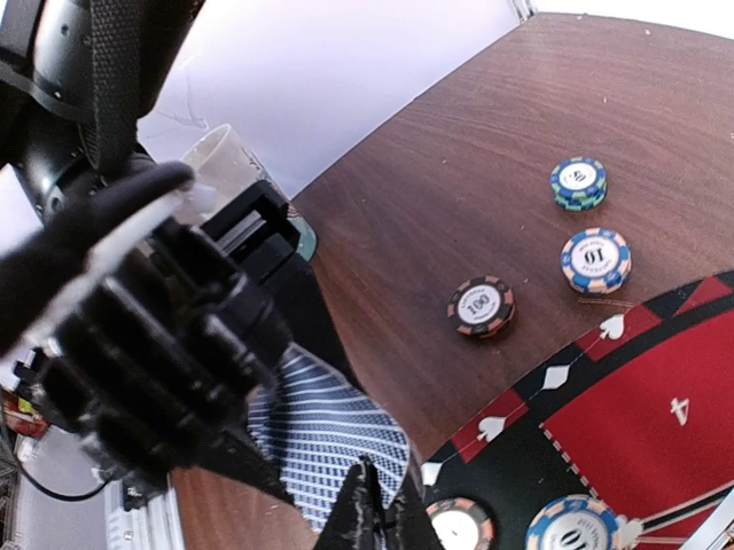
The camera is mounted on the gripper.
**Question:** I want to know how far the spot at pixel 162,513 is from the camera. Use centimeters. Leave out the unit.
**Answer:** 26.0

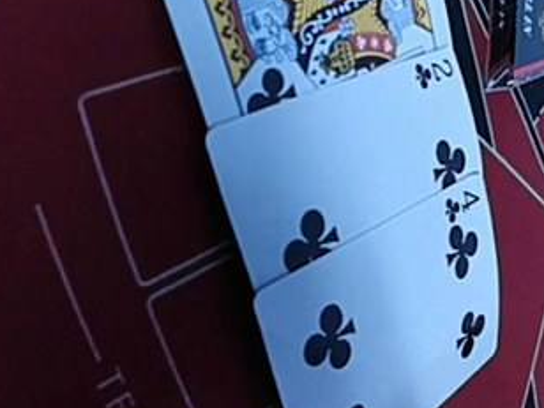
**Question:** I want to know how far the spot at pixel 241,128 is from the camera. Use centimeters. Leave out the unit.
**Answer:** 11.5

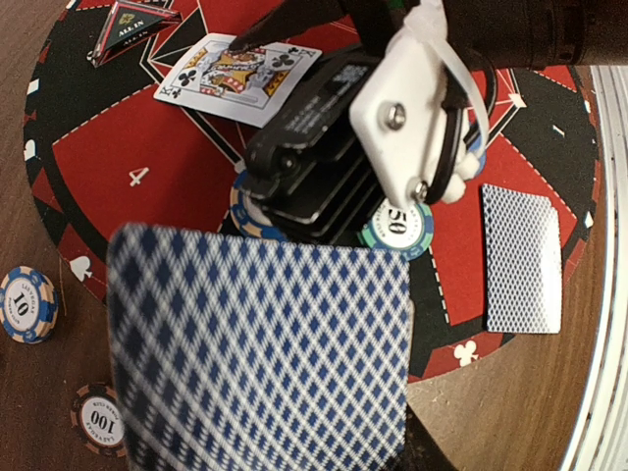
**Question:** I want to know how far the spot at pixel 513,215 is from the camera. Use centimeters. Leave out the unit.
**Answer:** 18.4

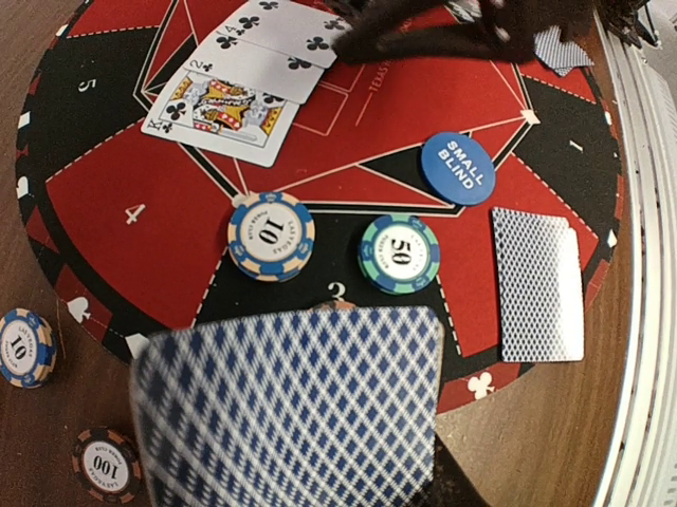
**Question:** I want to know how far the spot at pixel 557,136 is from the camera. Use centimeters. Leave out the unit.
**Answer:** 22.3

